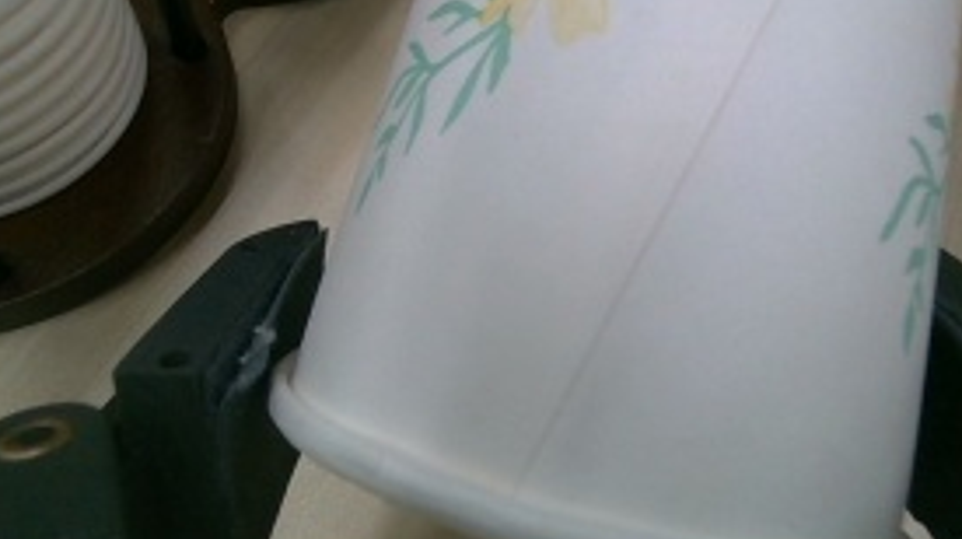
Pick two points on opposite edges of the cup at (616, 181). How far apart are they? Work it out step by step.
Real size ≈ 4.4 cm
Opposite edges: (368, 160), (943, 210)
Size in the image = sqrt((943 - 368)^2 + (210 - 160)^2) = 577 px
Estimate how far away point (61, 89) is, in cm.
14.1
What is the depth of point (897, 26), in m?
0.054
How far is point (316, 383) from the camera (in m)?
0.059
